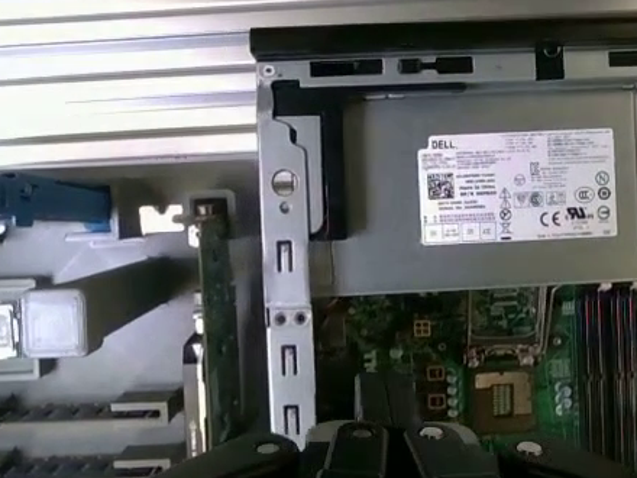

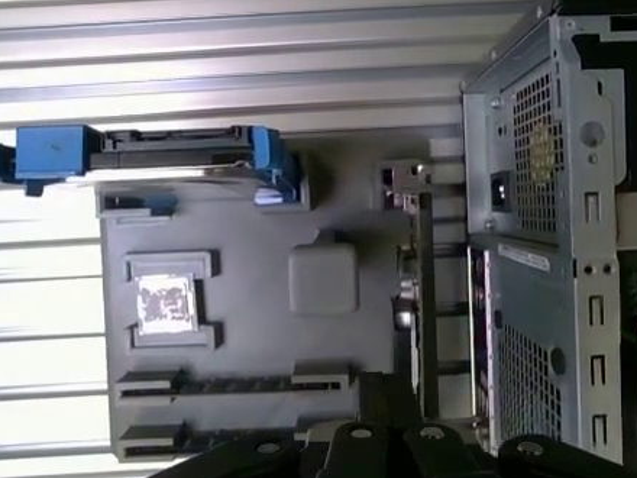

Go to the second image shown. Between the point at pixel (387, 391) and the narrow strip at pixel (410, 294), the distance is 161mm.
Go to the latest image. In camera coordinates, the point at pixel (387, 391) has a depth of 150mm.
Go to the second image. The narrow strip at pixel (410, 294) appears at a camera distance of 308mm.
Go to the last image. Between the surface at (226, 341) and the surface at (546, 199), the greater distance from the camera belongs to the surface at (226, 341).
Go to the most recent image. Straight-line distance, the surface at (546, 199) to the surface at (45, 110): 318mm.
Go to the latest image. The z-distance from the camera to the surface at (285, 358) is 377mm.
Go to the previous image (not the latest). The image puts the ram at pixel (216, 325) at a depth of 320mm.
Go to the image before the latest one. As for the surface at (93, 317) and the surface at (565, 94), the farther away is the surface at (93, 317).
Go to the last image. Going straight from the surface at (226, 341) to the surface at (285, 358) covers 40mm.
